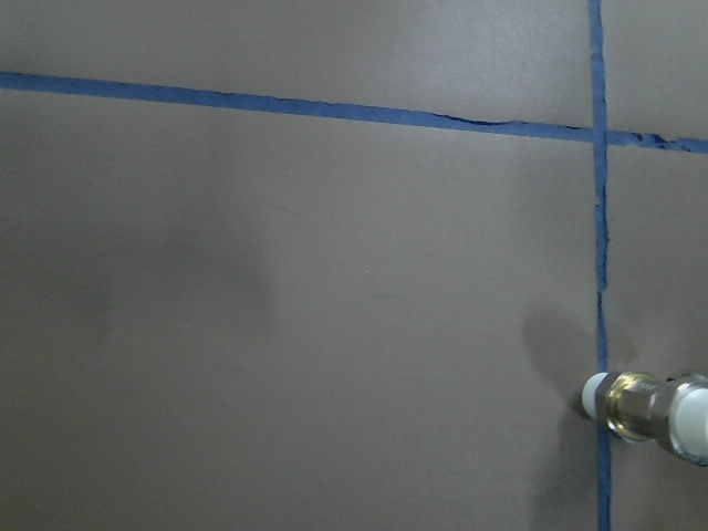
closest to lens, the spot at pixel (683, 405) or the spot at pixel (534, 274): The spot at pixel (683, 405).
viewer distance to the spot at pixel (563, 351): 0.328m.
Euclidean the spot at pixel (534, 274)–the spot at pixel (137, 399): 0.251m.
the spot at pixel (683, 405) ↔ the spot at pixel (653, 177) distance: 0.169m.
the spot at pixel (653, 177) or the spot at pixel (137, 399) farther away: The spot at pixel (653, 177).
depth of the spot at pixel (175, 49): 0.312m.
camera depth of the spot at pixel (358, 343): 0.310m.
